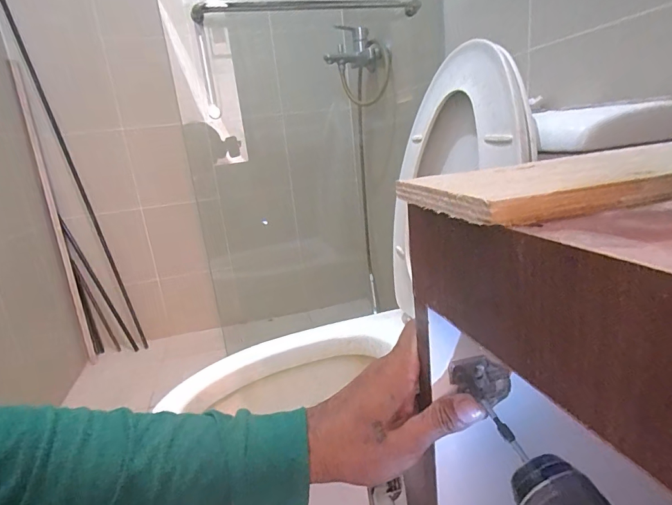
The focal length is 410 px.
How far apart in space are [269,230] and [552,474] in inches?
64.03

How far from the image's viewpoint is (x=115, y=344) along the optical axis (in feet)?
5.593

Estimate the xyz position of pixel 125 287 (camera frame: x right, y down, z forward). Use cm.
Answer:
(-85.6, 14.2, 165.6)

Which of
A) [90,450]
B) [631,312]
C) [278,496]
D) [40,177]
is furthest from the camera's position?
[40,177]

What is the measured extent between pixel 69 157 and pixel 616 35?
5.483 feet

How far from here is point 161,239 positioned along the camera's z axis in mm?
1673

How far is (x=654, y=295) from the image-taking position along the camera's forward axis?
121 mm

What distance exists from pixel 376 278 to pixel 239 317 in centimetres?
66.9

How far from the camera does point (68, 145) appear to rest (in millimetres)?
1468

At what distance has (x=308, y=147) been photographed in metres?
1.689

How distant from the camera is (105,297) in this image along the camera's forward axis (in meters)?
1.658

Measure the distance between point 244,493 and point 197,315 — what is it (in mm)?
1623

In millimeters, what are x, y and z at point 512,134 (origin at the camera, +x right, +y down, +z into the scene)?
(196, -130, 453)

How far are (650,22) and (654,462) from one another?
62.1cm

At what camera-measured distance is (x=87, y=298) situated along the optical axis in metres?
1.632

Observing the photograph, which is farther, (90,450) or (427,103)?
(427,103)

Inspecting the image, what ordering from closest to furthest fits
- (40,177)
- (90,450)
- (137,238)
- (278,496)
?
1. (90,450)
2. (278,496)
3. (40,177)
4. (137,238)

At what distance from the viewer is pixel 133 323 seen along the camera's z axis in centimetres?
172.2

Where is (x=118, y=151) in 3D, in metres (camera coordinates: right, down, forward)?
(-0.819, -0.382, 1.539)

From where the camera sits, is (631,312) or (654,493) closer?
(631,312)

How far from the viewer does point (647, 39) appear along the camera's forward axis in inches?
21.29

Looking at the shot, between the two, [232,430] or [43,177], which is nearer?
[232,430]

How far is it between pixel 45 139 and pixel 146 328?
2.677 ft
